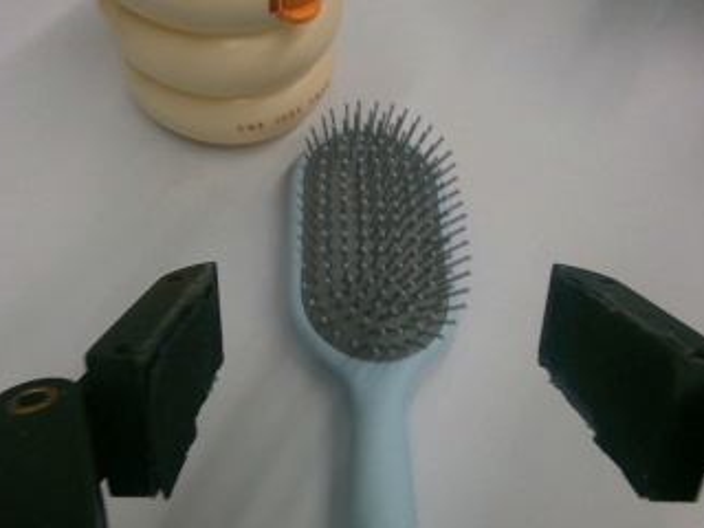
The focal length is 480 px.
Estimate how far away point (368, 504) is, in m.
0.172
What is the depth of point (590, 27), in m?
0.304
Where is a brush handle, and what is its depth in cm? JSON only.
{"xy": [381, 469], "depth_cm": 17.7}
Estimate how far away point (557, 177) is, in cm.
25.3
